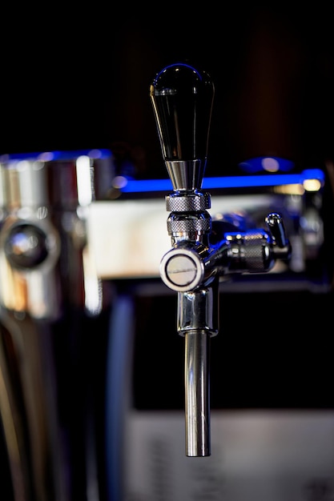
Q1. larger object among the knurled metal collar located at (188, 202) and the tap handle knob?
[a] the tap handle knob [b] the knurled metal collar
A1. [a]

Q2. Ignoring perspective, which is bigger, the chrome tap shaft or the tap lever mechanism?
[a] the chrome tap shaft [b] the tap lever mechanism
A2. [b]

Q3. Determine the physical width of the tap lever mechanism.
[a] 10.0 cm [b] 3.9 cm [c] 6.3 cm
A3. [c]

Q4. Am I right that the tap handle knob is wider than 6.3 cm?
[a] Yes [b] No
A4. [b]

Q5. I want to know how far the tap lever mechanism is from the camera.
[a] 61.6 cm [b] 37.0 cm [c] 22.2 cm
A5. [a]

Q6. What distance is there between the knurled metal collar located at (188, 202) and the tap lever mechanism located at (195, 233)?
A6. 1.7 cm.

